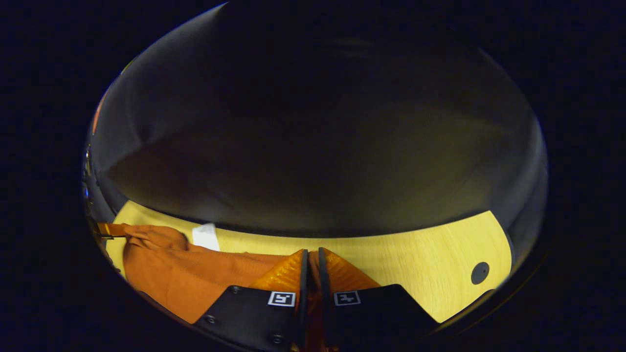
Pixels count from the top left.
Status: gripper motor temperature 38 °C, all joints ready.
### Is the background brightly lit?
No, it's very dark

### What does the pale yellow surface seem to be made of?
Light wood or a wood-look laminate

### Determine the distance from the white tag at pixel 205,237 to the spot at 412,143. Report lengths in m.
0.333 m

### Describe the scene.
A wide-angle view shows a gripper with black plates and amber-orange fingers over a pale yellow, wood-look surface. A rust-orange cloth lies on the left, with a small white piece beside it, and a dark round spot is on the right. The background is very dark.

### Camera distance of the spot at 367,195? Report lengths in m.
0.136 m

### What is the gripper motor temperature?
The gripper motor temperature is 38 °C.

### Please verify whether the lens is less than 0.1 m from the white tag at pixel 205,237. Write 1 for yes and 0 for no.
0

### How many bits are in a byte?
Eight bits

